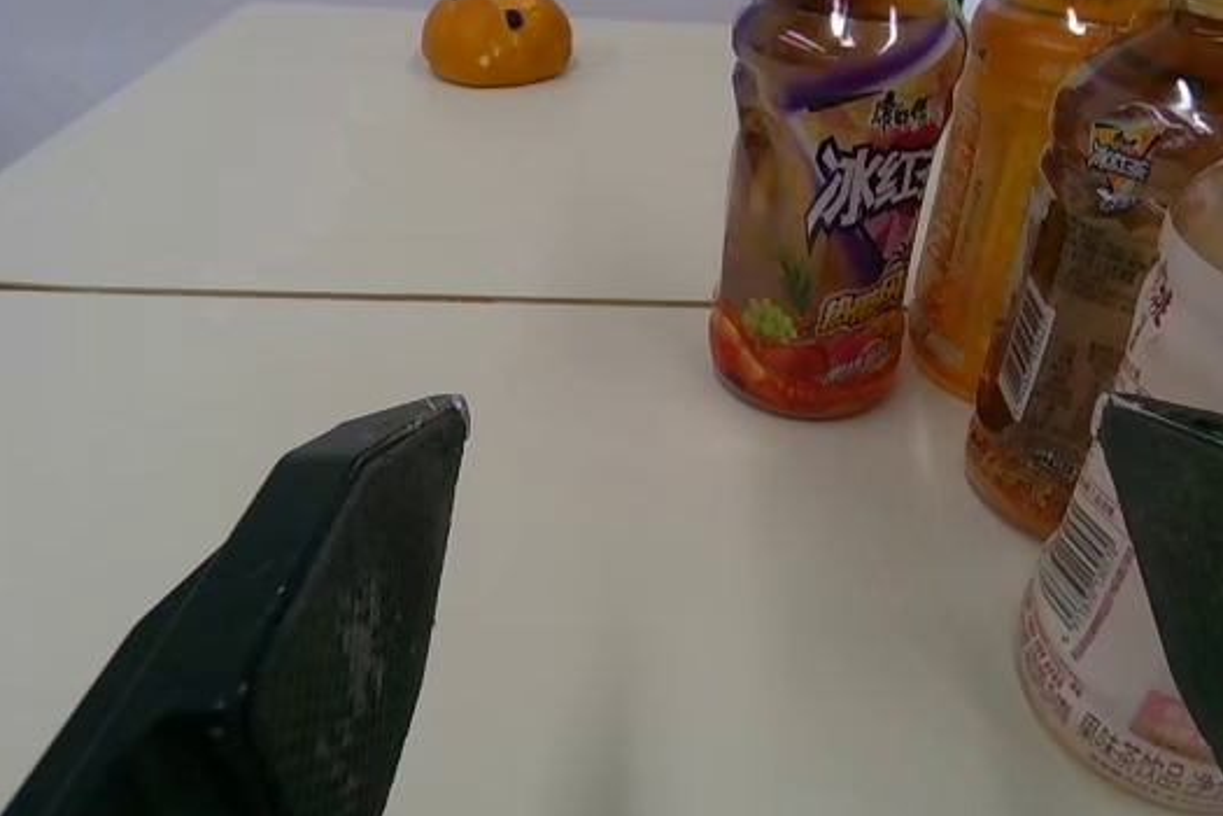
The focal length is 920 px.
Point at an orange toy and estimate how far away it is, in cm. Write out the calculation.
Pixel: (495, 33)
Opposite edges: (420, 36), (571, 36)
Span in the image = 571 - 420 = 151 px
Actual span ≈ 8.4 cm
Distance from the camera = focal length × actual span / span in the image = 920 × 8.4 / 151 = 51.2 cm
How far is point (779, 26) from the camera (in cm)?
22.7
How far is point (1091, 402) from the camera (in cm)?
21.7
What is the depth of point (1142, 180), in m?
0.190
